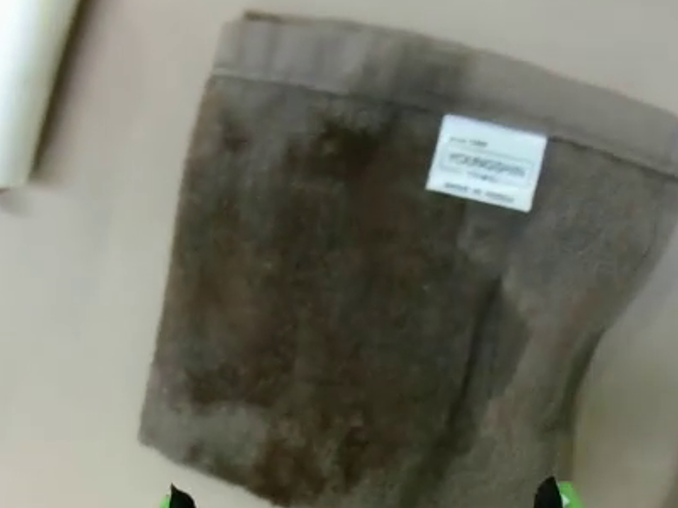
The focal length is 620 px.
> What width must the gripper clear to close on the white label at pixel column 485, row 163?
It's about 3.2 cm across.
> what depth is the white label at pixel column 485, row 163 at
The white label at pixel column 485, row 163 sits about 17.4 cm away.
